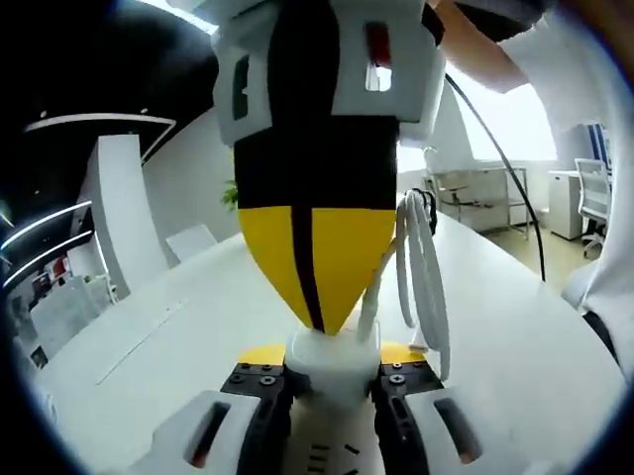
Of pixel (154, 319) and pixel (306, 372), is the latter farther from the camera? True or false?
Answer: false
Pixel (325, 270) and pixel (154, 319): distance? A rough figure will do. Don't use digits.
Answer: forty-five centimetres
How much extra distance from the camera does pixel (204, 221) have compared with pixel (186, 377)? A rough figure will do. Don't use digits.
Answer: two hundred forty centimetres
